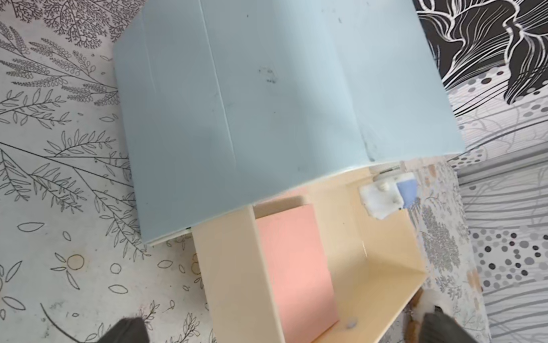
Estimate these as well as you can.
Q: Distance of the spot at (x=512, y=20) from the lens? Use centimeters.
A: about 48.2 centimeters
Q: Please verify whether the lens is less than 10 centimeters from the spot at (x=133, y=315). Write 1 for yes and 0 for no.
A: 0
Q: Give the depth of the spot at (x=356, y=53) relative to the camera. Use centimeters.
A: about 14.4 centimeters
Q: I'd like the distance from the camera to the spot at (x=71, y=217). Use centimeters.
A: about 20.1 centimeters
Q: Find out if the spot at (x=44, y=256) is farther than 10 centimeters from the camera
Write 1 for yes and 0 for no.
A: 1
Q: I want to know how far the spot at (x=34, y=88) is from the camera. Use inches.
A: about 8.0 inches
